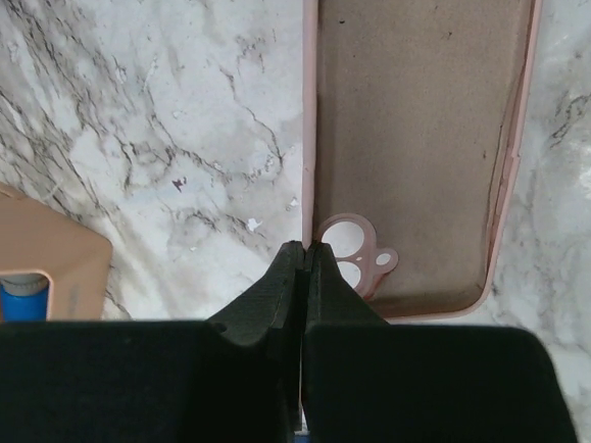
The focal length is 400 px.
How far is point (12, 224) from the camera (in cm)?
22.6
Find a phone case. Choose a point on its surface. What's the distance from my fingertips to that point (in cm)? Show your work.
Where the fingertips would meet: at (308, 253), depth: about 14.9 cm
Phone case: at (415, 106), depth: about 14.0 cm
Forward = object depth - fingertip depth = 14.0 - 14.9 = -0.9 cm
Right of the fingertips: about 3.8 cm
Down from the fingertips: about -5.2 cm
Total distance = sqrt(forward^2 + right^2 + down^2) = sqrt((-0.9)^2 + 3.8^2 + (-5.2)^2) = 6.5 cm
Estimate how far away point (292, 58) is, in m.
0.176
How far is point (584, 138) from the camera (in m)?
0.157
